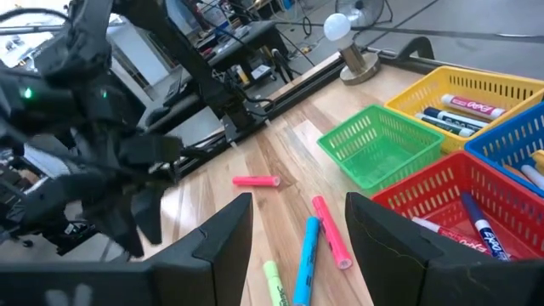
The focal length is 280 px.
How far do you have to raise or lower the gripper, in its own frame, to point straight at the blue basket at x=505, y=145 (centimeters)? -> The up/down move of the end effector in its own frame that lines it up with the blue basket at x=505, y=145 is 3.8 centimeters down.
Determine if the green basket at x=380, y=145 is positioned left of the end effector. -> No
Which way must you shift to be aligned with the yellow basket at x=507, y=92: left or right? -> The answer is right.
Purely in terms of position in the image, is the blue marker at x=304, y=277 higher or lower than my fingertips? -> In the image, the blue marker at x=304, y=277 appears lower than the fingertips.
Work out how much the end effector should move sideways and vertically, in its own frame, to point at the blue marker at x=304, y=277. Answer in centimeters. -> To line the gripper up with the blue marker at x=304, y=277 in its own frame, it should move 2.6 centimeters to the right and 19.1 centimeters down.
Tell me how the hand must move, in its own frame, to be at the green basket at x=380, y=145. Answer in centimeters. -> The gripper should go 16.2 centimeters to the right, 8.8 centimeters down and 32.6 centimeters forward.
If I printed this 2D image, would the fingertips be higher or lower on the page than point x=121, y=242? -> The fingertips are higher in the 2D image.
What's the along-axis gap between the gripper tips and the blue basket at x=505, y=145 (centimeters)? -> Roughly 18.1 centimeters.
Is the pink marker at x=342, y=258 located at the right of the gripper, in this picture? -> Yes
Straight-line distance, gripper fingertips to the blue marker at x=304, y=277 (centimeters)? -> Estimated at 24.7 centimeters.
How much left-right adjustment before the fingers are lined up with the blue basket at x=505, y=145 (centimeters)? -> Just about 23.7 centimeters to the right.
